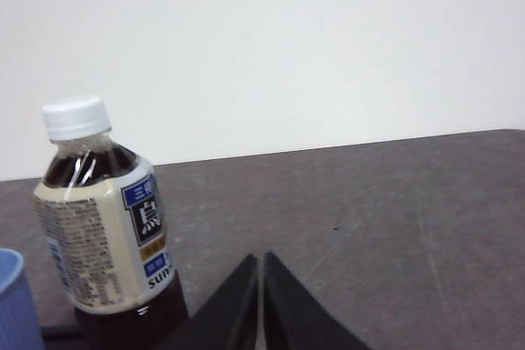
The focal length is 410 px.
Side offset from my fingertips to the label at (104, 228) (millimeters)?
78 millimeters left
How far is the bottle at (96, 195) from where the fingertips are (millimeters)?
112 millimeters
Q: in the gripper's frame, how should the end effector translate to align with the blue cup (millimeters)?
146 millimeters left; 103 millimeters down
